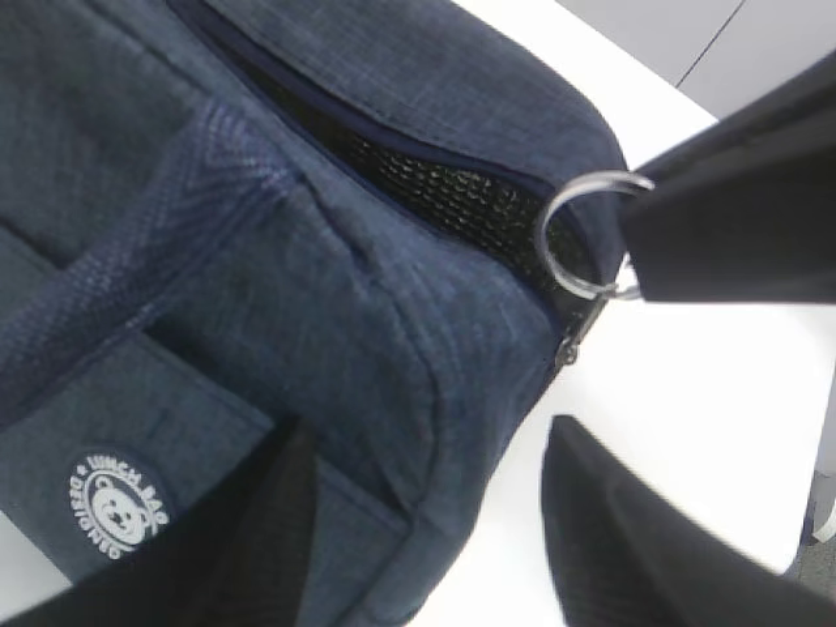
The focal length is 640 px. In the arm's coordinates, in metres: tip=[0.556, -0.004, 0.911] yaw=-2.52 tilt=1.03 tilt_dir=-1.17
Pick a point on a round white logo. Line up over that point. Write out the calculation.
Round white logo: at (122, 502)
Where the gripper would land: (432, 482)
Error right in the image ~ -0.057 m
Error up in the image ~ 0.011 m, after correcting for the viewing angle (in raw pixels, the point is below the landing spot)
Image right, in the arm's axes = (cos(yaw), sin(yaw)) = (cos(-2.52), sin(-2.52)) = (-0.813, -0.582)
Image up, in the arm's axes = (-sin(yaw), cos(yaw)) = (0.582, -0.813)
Move = error right * image right + error up * image up = -0.057 * (-0.813, -0.582) + 0.011 * (0.582, -0.813) = (0.053, 0.024) m
New position = tip + move = (0.556, -0.004) + (0.053, 0.024) = (0.609, 0.020) m
Distance to move = sqrt(0.053**2 + 0.024**2) = 0.058 m
Lined up before moving (within 0.02 m)? 0.058 >= 0.02, so no
